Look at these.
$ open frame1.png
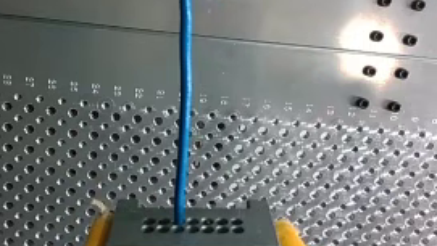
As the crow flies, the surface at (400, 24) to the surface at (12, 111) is 0.36m.
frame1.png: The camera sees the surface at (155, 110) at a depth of 0.45m.
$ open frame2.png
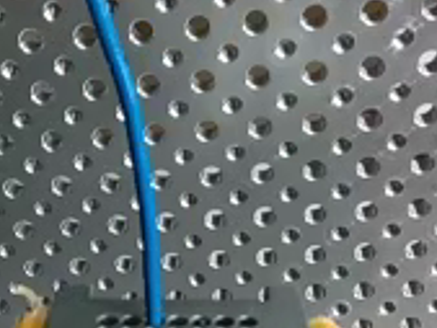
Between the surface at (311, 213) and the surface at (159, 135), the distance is 0.07m.
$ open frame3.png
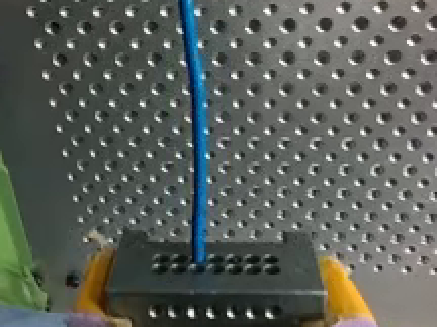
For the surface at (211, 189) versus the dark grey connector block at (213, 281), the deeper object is the surface at (211, 189).
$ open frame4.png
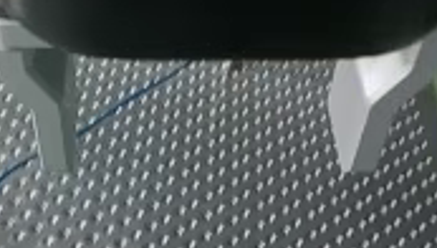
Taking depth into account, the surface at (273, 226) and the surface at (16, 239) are 0.19m apart.
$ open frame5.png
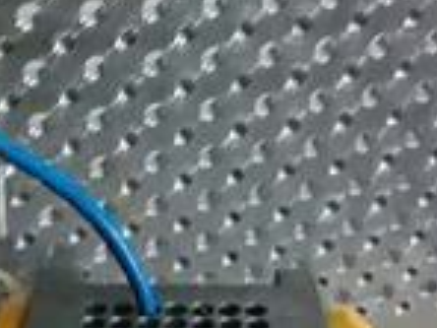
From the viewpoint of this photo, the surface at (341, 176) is 0.34m away.
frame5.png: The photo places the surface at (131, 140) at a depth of 0.32m.
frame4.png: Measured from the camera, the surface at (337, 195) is 0.62m away.
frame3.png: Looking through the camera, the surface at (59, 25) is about 0.37m away.
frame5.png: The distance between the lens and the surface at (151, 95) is 0.31m.
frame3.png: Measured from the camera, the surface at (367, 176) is 0.41m away.
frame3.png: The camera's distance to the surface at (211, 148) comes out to 0.41m.
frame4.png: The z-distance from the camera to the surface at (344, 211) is 0.61m.
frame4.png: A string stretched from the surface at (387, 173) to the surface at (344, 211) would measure 0.07m.
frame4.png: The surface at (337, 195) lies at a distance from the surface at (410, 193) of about 0.07m.
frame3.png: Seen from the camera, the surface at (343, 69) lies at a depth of 0.36m.
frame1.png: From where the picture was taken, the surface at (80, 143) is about 0.45m away.
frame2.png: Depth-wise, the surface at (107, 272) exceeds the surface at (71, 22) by 0.05m.
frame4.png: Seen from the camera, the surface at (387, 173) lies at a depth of 0.65m.
